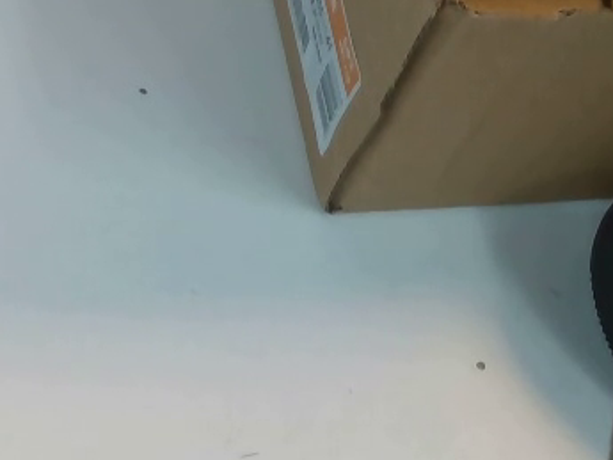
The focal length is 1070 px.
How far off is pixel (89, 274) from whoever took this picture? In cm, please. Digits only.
37.0

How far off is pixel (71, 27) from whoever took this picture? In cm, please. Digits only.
41.3

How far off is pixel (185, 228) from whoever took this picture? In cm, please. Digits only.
38.7

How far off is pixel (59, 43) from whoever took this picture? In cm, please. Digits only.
40.8

